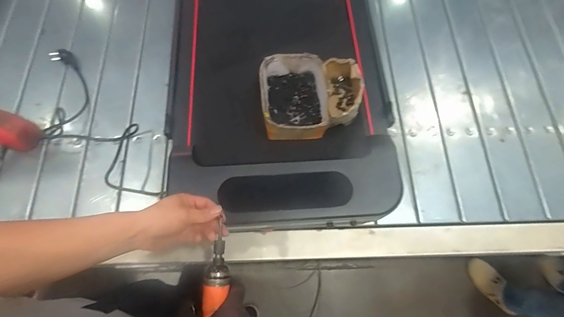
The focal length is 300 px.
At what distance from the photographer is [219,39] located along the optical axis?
1045 mm

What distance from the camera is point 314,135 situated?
25.97 inches

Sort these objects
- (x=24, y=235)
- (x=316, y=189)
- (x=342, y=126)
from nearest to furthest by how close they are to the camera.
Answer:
1. (x=24, y=235)
2. (x=316, y=189)
3. (x=342, y=126)

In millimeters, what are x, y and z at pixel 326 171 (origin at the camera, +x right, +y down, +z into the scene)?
(94, 27, 627)

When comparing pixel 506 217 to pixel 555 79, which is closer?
pixel 506 217

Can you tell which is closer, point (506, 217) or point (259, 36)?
point (506, 217)

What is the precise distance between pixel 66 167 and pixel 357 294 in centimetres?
124.0

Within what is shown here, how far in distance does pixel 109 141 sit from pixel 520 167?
1.053 metres

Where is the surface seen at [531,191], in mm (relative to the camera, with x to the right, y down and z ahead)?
(621, 83, 744)

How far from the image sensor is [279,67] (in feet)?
2.343

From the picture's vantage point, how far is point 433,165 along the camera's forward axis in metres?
0.763

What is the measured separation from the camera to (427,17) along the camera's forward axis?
0.958 meters

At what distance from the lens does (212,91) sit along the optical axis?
0.722 meters

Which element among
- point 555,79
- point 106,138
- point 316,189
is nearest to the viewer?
point 316,189

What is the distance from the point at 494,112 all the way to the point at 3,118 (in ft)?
4.068

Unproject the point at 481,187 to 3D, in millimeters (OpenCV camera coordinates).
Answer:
(497, 73, 747)

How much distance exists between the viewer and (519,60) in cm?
88.2

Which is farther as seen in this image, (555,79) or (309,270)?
(309,270)

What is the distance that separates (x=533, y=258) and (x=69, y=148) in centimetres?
177.7

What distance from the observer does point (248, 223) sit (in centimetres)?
59.1

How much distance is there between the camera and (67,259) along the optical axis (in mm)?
399

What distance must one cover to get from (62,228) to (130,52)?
0.638 m

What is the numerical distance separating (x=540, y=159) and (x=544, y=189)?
0.083 meters
